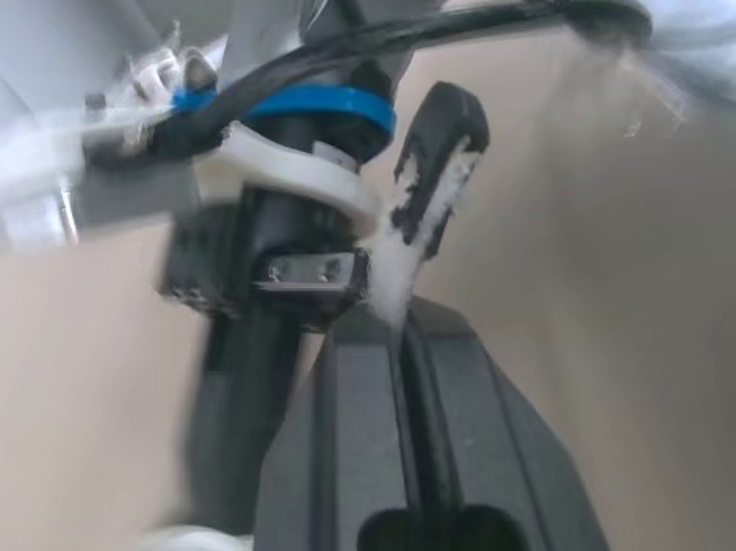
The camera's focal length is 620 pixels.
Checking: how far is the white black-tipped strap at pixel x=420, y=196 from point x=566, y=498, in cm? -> Just about 4.1cm.
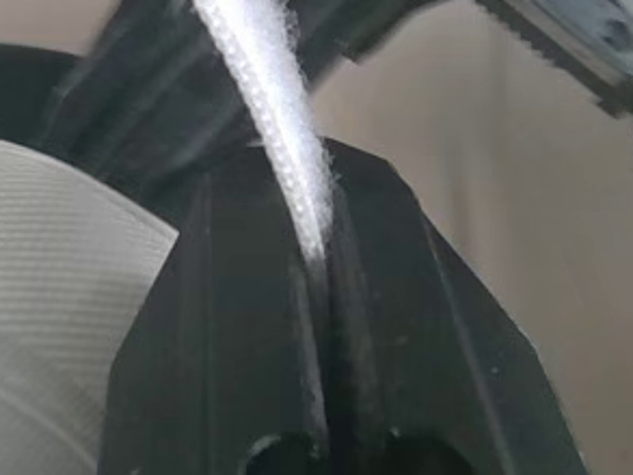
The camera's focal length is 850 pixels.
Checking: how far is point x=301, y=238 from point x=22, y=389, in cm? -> Just about 3.0cm.
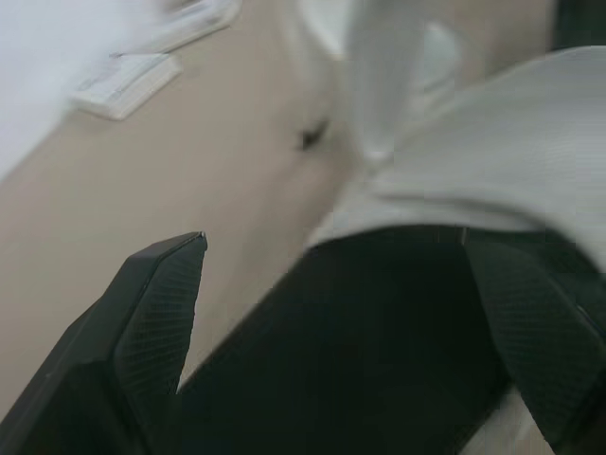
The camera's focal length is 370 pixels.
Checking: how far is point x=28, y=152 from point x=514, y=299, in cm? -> Just about 54.9cm.
